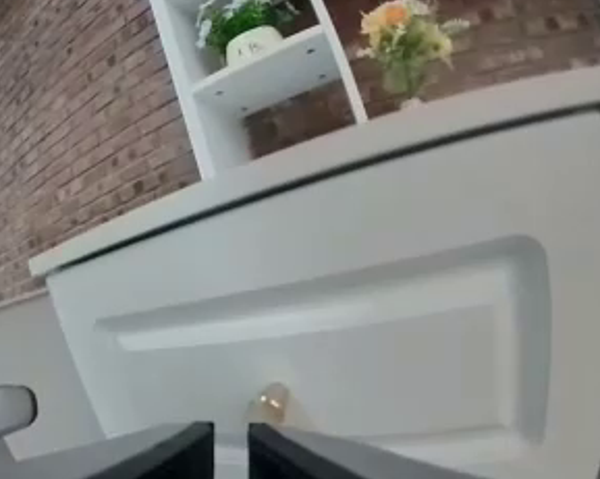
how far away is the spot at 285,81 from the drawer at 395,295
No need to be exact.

59 centimetres

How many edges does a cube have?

12

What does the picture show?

A gripper is close to the knob of a white drawer, with a white shelf, flowers and a brick-patterned wall behind.

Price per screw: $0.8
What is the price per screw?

$0.8

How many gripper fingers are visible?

Two

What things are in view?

Drawer, knob, shelf, potted plant, flowers, brick-patterned wall, gripper

